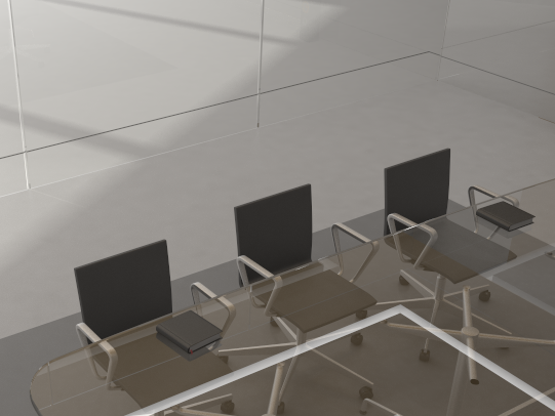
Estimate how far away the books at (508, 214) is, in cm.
394.8
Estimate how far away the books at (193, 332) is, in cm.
326.8
